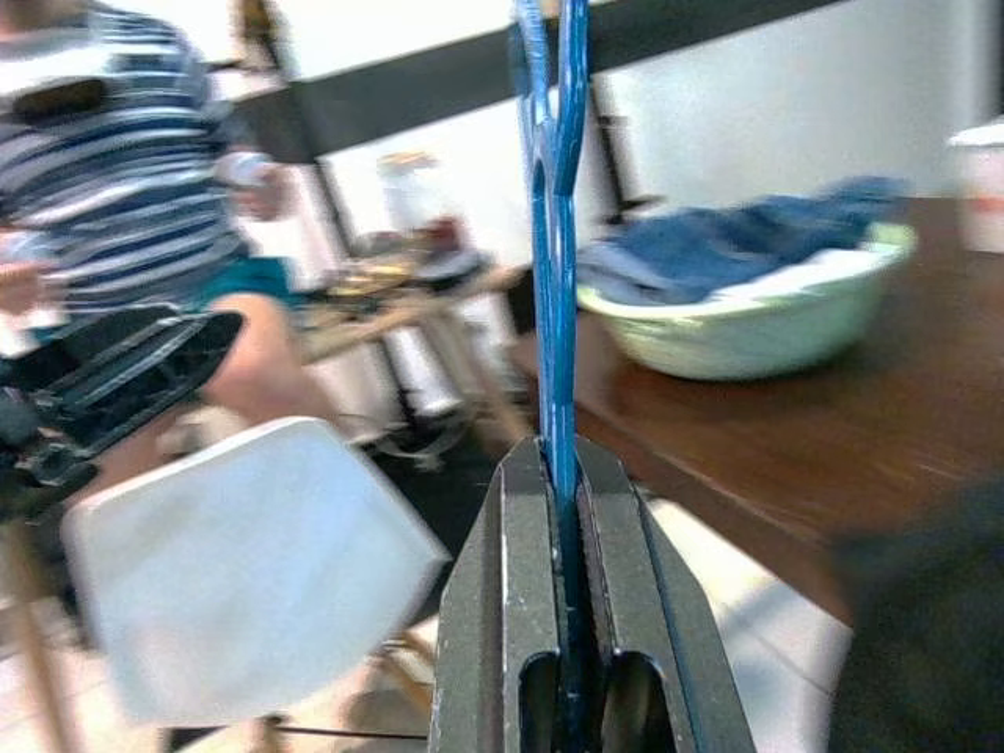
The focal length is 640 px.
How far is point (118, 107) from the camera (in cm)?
110.8
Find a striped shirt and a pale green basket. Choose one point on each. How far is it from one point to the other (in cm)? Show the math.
Striped shirt: at (123, 196), depth: about 112.8 cm
Pale green basket: at (723, 341), depth: about 51.3 cm
Difference in the image plane: about 90.0 cm
Depth difference = 112.8 - 51.3 = 61.5 cm
Total distance = sqrt(difference in the image plane^2 + depth difference^2) = sqrt(90.0^2 + 61.5^2) = 109.0 cm
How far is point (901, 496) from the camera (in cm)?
36.0
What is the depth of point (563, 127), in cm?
8.8
